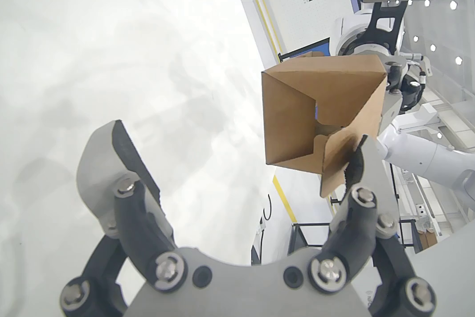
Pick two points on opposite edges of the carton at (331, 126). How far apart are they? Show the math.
Physical size ~ 8.2 cm
Opposite edges: (263, 128), (379, 125)
Size in pixels = sqrt((379 - 263)**2 + (128 - 125)**2) = 116 px
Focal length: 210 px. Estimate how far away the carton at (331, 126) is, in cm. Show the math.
Distance from the camera = focal length * physical size / size in pixels = 210 * 8.2 / 116 = 14.8 cm
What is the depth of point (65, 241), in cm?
16.6
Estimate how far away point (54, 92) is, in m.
0.181
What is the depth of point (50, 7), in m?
0.186
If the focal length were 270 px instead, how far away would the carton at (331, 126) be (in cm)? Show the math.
Distance from the camera = focal length * physical size / size in pixels = 270 * 8.2 / 116 = 19.1 cm
